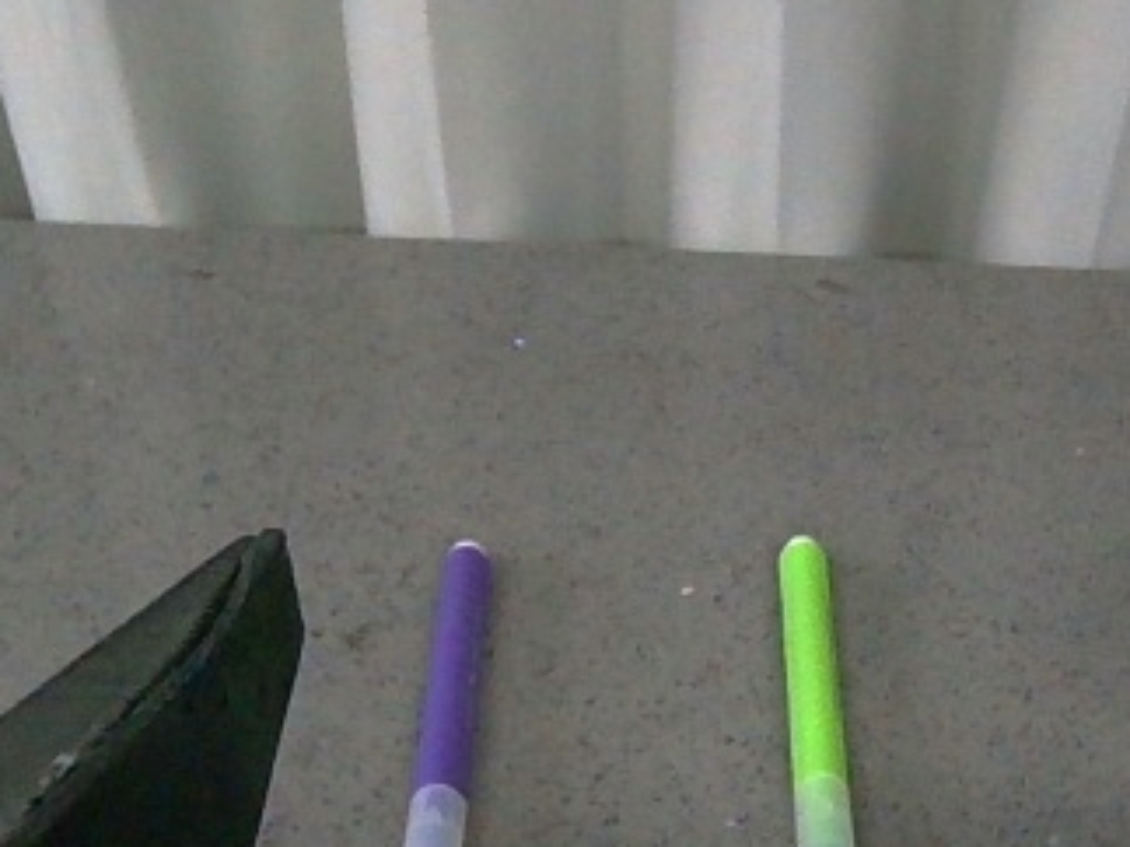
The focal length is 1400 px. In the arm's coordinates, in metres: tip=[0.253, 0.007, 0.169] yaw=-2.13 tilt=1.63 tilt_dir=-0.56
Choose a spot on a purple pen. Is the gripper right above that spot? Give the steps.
Purple pen: at (460, 614)
Where the gripper would land: below the picture
Gap right in the picture ≈ -0.084 m
Gap up in the picture ≈ 0.266 m
Picture right, in the arm's axes = (cos(yaw), sin(yaw)) = (cos(-2.13), sin(-2.13)) = (-0.531, -0.848)
Picture up, in the arm's axes = (-sin(yaw), cos(yaw)) = (0.848, -0.531)
Move = gap right · picture right + gap up · picture up = -0.084 · (-0.531, -0.848) + 0.266 · (0.848, -0.531) = (0.270, -0.070) m
Goal = tip + move = (0.253, 0.007) + (0.270, -0.070) = (0.523, -0.063) m
Distance to move = √(0.270² + (-0.070)²) = 0.279 m
Lined up (within 0.02 m)? 0.279 ≥ 0.02, so no
